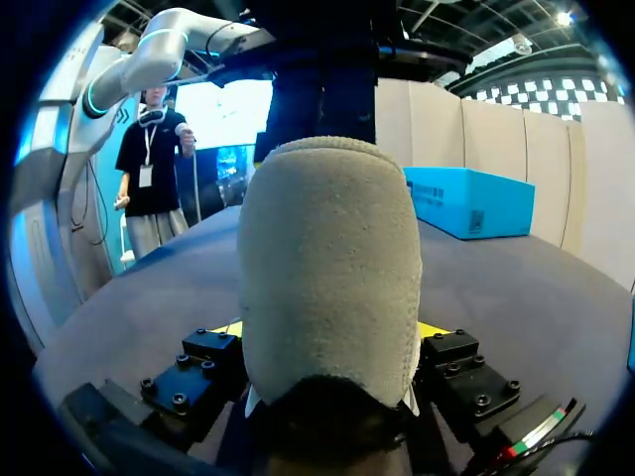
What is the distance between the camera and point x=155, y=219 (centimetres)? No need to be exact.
87 cm

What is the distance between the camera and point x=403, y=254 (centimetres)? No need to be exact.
6 cm

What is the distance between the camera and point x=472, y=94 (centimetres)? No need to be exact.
281 cm

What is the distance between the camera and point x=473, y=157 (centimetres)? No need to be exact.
172 cm

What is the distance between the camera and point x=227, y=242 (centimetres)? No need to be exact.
37 cm

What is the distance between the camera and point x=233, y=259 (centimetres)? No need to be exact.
30 cm

